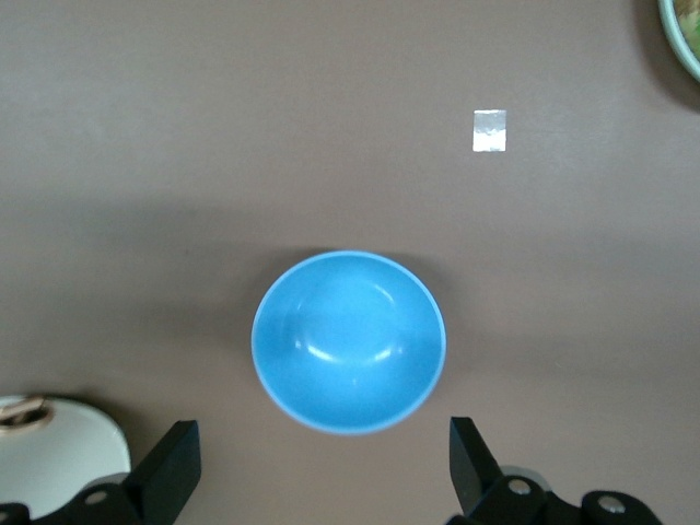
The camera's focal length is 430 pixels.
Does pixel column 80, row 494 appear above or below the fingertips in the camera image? Below.
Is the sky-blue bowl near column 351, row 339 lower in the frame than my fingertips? No.
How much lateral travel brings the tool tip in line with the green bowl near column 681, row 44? Right by 23.0cm.
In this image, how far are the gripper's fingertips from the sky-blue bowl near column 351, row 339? 17.4cm.
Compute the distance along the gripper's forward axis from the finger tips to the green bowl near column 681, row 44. 13.6cm.
